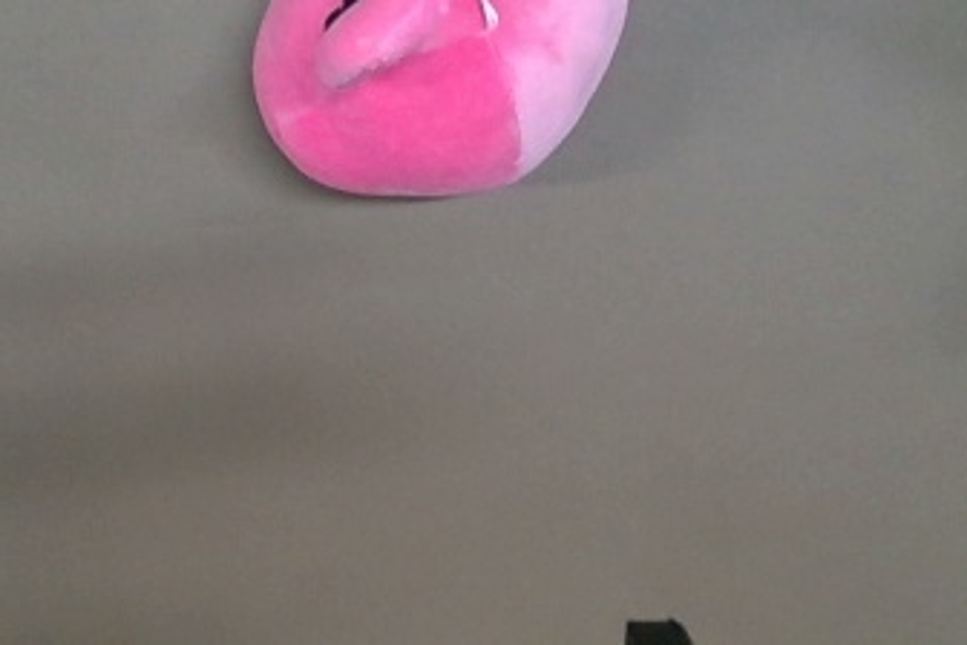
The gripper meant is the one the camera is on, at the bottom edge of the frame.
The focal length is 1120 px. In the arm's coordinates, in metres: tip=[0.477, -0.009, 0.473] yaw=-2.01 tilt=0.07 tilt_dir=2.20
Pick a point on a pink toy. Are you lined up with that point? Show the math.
Pink toy: pixel (438, 35)
Going straight down, the gripper lands at: (371, 195)
Error right in the image: about 0.033 m
Error up in the image: about 0.088 m
Image right, in the arm's axes = (cos(yaw), sin(yaw)) = (cos(-2.01), sin(-2.01)) = (-0.425, -0.905)
Image up, in the arm's axes = (-sin(yaw), cos(yaw)) = (0.905, -0.425)
Move = error right * image right + error up * image up = 0.033 * (-0.425, -0.905) + 0.088 * (0.905, -0.425) = (0.066, -0.067) m
Target = tip + move = (0.477, -0.009) + (0.066, -0.067) = (0.543, -0.076) m
Length of the move = sqrt(0.066^2 + (-0.067)^2) = 0.094 m
Lined up (within 0.02 m)? 0.094 >= 0.02, so no
